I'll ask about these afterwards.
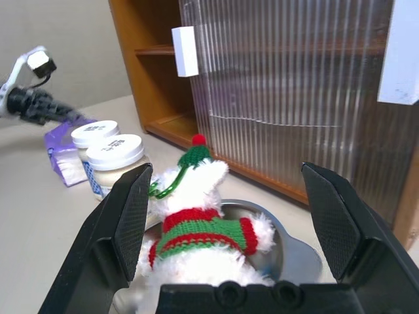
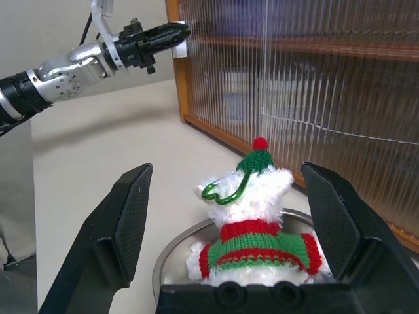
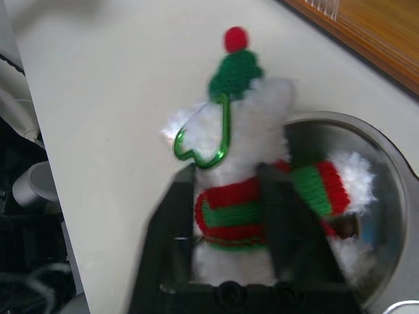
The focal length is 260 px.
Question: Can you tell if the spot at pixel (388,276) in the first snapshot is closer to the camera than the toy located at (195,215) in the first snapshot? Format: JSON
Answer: {"answer": true}

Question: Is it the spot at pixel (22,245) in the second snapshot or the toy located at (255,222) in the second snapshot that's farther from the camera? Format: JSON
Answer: {"answer": "spot at pixel (22,245) in the second snapshot"}

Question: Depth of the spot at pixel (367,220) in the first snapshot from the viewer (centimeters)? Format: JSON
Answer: {"answer_cm": 7.1}

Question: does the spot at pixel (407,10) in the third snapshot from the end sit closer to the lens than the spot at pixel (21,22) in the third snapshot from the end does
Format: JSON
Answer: {"answer": true}

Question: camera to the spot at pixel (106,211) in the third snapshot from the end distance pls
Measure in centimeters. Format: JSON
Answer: {"answer_cm": 7.5}

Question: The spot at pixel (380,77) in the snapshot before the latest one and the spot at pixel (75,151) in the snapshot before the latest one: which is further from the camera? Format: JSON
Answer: {"answer": "spot at pixel (75,151) in the snapshot before the latest one"}

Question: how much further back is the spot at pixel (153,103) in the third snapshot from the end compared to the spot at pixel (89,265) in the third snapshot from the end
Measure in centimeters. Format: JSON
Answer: {"answer_cm": 44.8}

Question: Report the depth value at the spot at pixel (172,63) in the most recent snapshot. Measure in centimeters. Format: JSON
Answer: {"answer_cm": 26.3}

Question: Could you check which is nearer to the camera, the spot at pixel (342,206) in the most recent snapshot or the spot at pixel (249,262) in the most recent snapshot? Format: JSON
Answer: {"answer": "spot at pixel (249,262) in the most recent snapshot"}

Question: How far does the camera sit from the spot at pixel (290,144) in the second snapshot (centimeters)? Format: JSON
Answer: {"answer_cm": 31.1}

